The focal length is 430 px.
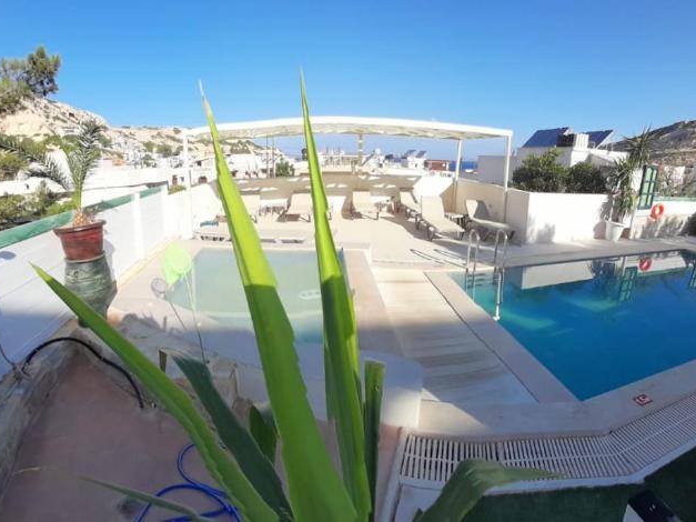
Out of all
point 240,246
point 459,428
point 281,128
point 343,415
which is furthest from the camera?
point 281,128

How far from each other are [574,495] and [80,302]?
10.5 feet

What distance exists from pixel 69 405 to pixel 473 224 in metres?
9.43

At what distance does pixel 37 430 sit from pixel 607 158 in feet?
70.7

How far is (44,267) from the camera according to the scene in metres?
3.99

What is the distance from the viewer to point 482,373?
4.49m

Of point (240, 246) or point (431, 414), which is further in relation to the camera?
point (431, 414)

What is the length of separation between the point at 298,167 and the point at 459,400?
2368 centimetres

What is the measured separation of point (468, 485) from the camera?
2.56 ft

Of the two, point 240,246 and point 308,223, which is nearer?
point 240,246

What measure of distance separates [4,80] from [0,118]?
3.38ft

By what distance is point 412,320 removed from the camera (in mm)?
5773

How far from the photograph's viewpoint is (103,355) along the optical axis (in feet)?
11.2

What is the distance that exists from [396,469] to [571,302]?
5776 millimetres

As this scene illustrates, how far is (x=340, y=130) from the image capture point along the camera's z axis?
11.4 meters

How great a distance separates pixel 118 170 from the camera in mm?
25241

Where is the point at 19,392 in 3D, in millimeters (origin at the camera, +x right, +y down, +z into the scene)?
(-2136, 853, 2799)

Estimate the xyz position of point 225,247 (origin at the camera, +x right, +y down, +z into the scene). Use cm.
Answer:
(-243, -28, 860)

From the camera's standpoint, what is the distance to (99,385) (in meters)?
3.30

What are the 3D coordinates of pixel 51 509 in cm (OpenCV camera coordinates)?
(-150, 126, 219)

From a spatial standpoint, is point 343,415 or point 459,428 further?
point 459,428

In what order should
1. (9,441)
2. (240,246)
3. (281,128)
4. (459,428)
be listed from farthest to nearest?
(281,128), (459,428), (9,441), (240,246)

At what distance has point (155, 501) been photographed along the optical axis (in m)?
0.83
